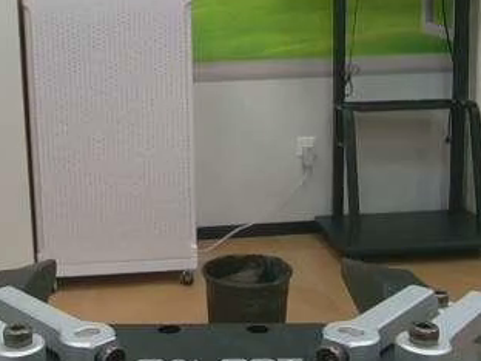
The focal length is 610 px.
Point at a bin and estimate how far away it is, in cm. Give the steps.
Pixel: (247, 287)
Endpoints: (207, 289), (287, 289)
Apparent span = 287 - 207 = 80 px
Actual span ≈ 19.6 cm
Depth = focal length * actual span / apparent span = 610 * 19.6 / 80 = 149.4 cm
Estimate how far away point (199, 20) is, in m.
2.511
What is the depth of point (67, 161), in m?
2.050
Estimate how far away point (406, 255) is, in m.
2.349
